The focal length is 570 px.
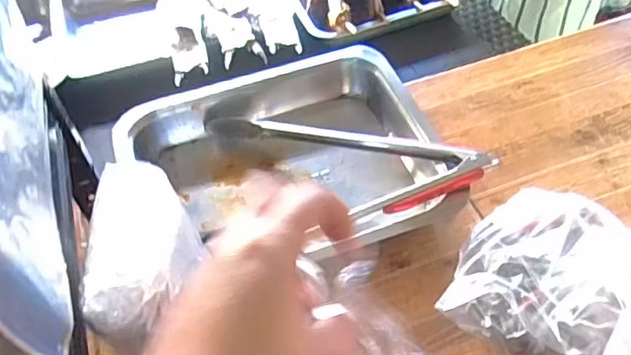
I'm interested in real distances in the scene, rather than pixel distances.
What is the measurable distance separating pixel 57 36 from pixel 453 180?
78.4 cm

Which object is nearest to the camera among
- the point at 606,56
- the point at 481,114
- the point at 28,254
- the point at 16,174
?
the point at 28,254

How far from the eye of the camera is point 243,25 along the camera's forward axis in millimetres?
917

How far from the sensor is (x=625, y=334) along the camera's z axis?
0.392 m

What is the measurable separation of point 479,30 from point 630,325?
0.718 meters

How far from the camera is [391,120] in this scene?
0.689 m

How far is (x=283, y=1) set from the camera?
1.026 metres

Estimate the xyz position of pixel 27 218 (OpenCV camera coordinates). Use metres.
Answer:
(-0.137, 0.020, 0.274)

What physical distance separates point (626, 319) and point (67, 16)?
105.0cm

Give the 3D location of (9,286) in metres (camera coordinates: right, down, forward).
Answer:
(-0.124, 0.044, 0.234)

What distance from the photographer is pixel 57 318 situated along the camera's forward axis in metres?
0.267

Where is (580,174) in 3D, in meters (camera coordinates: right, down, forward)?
(0.301, -0.004, 0.648)

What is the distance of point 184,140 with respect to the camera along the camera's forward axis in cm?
70.4

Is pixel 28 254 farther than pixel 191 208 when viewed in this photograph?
No

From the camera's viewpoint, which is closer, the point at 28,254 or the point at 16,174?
the point at 28,254

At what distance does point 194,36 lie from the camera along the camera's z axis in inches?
35.92

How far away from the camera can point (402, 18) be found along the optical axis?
977 mm

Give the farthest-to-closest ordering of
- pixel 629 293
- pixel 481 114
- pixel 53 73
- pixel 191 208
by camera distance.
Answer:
pixel 53 73, pixel 481 114, pixel 191 208, pixel 629 293

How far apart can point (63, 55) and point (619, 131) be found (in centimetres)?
85.3

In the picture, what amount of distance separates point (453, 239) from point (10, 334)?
1.473 feet

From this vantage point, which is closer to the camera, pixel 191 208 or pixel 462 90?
pixel 191 208

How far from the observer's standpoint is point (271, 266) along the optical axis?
0.217 m

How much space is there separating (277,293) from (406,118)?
0.473 metres
